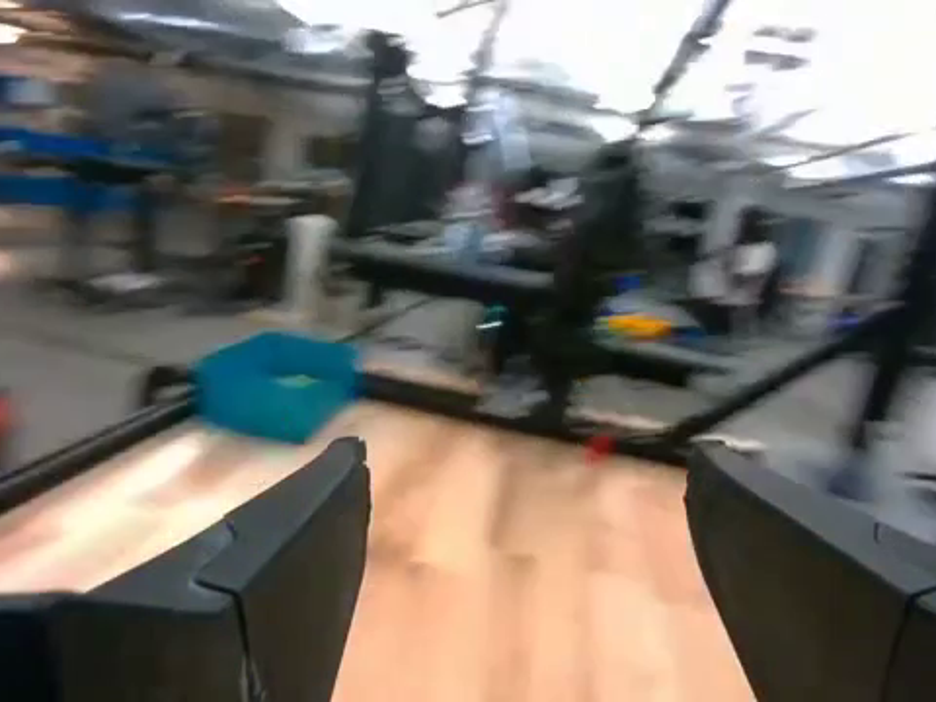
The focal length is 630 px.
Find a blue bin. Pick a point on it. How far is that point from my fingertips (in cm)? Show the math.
Where the fingertips would meet: pixel (532, 467), depth ~ 11.0 cm
Blue bin: pixel (287, 398), depth ~ 60.6 cm
Forward = object depth - fingertip depth = 60.6 - 11.0 = 49.6 cm
Right of the fingertips ~ -18.8 cm
Down from the fingertips ~ 2.1 cm
Distance = sqrt(forward**2 + right**2 + down**2) = sqrt(49.6**2 + (-18.8)**2 + 2.1**2) = 53.1 cm
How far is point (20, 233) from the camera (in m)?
4.47
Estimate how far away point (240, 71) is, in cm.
428.8
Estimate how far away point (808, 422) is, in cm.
79.8
